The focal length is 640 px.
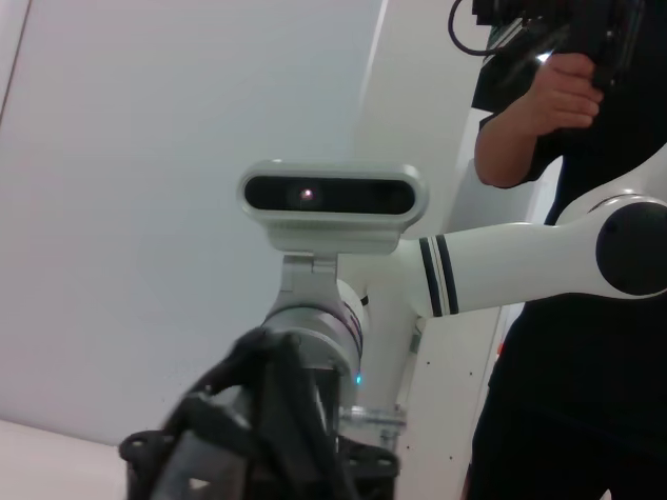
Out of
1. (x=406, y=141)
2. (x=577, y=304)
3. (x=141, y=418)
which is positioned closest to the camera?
(x=141, y=418)

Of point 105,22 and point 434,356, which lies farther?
point 434,356

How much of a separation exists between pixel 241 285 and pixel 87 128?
0.848 feet

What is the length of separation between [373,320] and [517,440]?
2.745 feet

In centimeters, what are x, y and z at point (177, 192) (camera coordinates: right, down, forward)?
(-18.2, -6.8, 75.0)

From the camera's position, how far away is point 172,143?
0.754 m

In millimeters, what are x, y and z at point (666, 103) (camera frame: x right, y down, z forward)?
(399, -176, 783)

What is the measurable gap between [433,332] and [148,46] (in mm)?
1236

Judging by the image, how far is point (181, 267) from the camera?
74.2 cm

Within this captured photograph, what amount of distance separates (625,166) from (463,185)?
1.315 metres

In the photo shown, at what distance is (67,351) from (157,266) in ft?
0.454

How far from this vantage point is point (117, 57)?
0.759 metres

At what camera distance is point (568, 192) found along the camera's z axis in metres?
0.897

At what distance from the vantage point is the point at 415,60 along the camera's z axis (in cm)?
169.6

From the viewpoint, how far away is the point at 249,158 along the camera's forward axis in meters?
0.753

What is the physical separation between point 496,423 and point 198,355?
1.641 feet

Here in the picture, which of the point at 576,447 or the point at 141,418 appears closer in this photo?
the point at 141,418

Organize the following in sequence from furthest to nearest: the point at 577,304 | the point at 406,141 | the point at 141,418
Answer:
1. the point at 406,141
2. the point at 577,304
3. the point at 141,418

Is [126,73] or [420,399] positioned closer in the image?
[126,73]

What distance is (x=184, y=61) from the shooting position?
0.759 m

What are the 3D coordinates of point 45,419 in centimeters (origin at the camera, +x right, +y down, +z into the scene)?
(-32.5, 19.2, 72.8)

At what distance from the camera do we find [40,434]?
27.94 inches

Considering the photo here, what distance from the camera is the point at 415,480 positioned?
175.7 cm
